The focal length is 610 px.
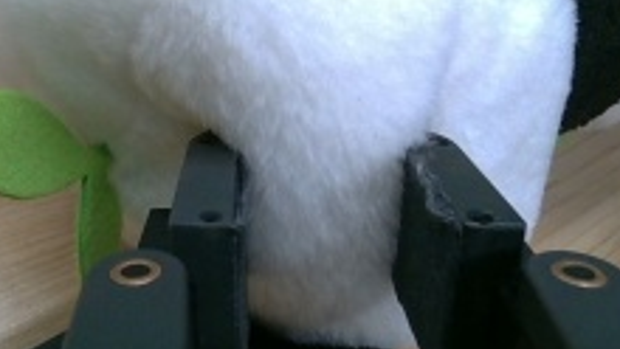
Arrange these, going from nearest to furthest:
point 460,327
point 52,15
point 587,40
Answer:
point 460,327 < point 52,15 < point 587,40

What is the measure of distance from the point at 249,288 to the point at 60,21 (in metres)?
0.06

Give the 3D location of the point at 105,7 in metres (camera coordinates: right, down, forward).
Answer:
(-0.035, -0.029, 0.101)

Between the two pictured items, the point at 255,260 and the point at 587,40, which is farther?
the point at 587,40

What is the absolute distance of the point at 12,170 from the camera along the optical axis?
0.11 m

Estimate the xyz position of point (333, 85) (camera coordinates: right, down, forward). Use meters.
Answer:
(0.004, -0.014, 0.100)

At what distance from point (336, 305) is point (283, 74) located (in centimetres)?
3.9

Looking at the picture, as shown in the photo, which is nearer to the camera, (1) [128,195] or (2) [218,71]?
(2) [218,71]

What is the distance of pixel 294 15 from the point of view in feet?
0.32

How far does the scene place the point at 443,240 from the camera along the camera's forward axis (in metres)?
0.08

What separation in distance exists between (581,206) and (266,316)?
0.17m

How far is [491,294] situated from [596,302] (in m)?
0.01

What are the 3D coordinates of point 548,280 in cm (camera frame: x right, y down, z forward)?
(2.7, 1.2, 7.2)

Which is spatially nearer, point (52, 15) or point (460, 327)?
point (460, 327)

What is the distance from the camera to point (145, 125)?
0.334 feet

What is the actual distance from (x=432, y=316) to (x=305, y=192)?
2.5cm

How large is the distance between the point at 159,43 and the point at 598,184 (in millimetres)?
207

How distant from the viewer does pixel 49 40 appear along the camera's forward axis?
10.7 centimetres

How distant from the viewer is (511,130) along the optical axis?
0.11 metres

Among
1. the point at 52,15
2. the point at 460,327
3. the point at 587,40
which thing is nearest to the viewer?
the point at 460,327

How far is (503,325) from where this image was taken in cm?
8.1

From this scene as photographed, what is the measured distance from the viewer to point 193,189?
0.266 ft

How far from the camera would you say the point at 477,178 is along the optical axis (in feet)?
0.29
